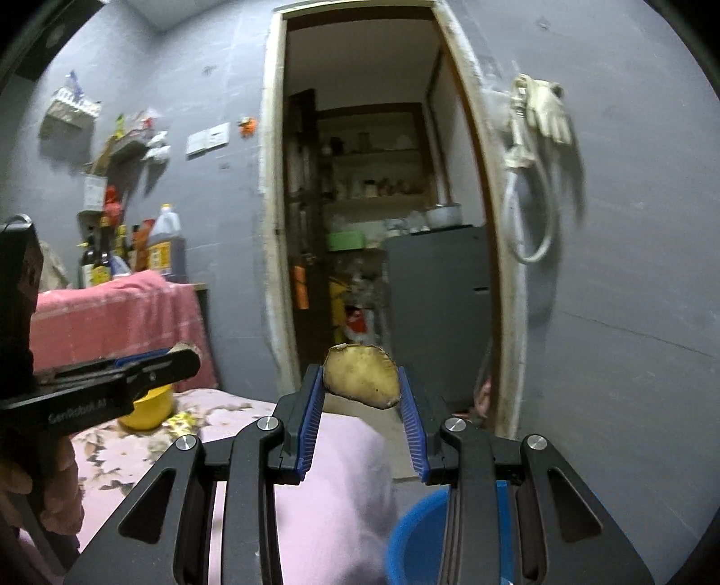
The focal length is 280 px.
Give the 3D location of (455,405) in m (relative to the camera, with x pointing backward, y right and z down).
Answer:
(-1.157, 0.455, 0.485)

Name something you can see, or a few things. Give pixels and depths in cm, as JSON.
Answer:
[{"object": "flat tan peel", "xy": [362, 375], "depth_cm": 11.5}, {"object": "round blue plastic bin", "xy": [418, 534], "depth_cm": 25.9}]

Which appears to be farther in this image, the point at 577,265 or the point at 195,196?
the point at 195,196

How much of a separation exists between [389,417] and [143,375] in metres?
1.317

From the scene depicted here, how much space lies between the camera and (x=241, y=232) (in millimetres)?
758

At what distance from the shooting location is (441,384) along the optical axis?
114.6 cm

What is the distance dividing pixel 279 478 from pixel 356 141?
2.273 m

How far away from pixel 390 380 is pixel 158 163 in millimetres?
1104

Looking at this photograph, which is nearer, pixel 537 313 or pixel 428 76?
pixel 537 313

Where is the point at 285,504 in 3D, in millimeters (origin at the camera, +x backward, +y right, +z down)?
(-208, -69, 198)

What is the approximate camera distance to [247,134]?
72.3 centimetres

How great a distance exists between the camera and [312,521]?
18.8cm

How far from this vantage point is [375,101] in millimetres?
1797

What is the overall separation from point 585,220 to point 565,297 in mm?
231

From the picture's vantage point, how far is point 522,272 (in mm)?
712

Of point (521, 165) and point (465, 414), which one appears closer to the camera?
point (521, 165)

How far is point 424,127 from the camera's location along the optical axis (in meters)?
1.790

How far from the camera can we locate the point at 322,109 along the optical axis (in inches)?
72.66
